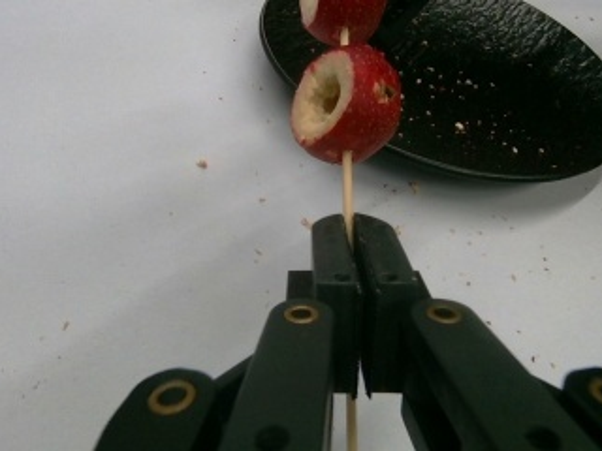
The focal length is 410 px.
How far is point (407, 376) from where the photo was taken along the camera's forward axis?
0.074 m

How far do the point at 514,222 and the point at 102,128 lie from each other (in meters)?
0.195

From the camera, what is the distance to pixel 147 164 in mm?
179

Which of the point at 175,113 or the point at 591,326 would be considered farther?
the point at 175,113

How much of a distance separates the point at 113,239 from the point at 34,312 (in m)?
0.035

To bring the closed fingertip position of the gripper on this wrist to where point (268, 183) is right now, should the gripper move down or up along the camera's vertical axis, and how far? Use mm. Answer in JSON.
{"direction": "up", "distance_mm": 26}

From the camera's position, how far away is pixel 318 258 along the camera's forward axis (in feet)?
0.281

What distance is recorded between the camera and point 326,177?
0.616 ft

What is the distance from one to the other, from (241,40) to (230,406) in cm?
23.1

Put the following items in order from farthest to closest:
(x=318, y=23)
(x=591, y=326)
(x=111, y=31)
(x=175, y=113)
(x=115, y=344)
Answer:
(x=111, y=31) → (x=175, y=113) → (x=591, y=326) → (x=115, y=344) → (x=318, y=23)

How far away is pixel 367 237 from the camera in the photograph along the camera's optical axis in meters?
0.091

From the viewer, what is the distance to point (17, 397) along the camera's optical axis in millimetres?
119

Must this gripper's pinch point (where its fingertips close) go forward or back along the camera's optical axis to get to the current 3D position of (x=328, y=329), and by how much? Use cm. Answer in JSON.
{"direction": "back", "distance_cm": 4.7}

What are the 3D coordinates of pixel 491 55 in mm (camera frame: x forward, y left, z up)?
(259, -123, 110)

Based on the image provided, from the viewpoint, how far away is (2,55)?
0.209m

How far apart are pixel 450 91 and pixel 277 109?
10.0 centimetres

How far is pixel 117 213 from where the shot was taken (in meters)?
0.161

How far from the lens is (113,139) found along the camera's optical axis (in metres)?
0.184

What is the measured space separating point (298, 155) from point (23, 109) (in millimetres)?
128

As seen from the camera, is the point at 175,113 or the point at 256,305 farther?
the point at 175,113

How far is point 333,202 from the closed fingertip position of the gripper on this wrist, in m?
0.069

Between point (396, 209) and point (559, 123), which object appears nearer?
point (396, 209)

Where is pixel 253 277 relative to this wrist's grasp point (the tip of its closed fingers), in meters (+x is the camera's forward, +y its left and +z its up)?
(0.039, 0.029, -0.012)

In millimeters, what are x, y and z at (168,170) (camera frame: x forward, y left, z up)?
(178, 57, 24)

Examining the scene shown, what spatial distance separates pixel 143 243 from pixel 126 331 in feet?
0.114

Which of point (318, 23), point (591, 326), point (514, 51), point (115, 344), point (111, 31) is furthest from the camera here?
point (514, 51)

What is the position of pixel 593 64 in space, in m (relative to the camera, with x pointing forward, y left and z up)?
(0.245, -0.179, 0.098)
